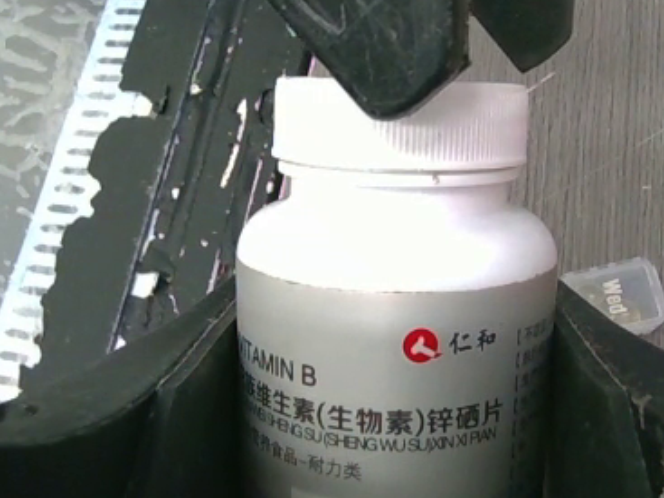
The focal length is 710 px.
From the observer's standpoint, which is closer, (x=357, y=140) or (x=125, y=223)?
(x=357, y=140)

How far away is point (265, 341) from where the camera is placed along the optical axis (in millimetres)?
101

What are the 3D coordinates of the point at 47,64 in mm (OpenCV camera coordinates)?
(-159, -105, 411)

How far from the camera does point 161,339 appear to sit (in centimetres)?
10.7

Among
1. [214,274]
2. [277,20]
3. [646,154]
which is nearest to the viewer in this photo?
[646,154]

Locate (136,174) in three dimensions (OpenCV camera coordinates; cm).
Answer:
(-10.0, -3.9, 37.6)

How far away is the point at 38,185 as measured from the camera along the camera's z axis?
1.275 ft

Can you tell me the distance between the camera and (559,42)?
0.140m

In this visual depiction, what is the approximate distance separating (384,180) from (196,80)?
1.029ft

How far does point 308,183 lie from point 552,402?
51 mm

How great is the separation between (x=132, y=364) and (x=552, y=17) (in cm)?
10.3

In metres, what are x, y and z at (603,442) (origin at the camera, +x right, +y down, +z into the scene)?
(0.032, 0.022, 0.081)

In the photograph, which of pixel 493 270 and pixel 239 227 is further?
pixel 239 227

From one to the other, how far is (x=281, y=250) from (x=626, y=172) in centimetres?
26.2

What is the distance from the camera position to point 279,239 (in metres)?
0.100

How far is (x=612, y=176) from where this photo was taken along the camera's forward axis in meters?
0.317

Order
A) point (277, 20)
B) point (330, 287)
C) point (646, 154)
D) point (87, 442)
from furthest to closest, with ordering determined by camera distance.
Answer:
1. point (277, 20)
2. point (646, 154)
3. point (330, 287)
4. point (87, 442)

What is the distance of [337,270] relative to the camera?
0.092m

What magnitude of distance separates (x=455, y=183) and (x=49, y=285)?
31.8cm

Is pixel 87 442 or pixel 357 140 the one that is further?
pixel 357 140

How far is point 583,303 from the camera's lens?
11.5 centimetres

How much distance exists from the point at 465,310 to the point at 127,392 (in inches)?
1.65

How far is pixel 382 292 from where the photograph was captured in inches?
3.53
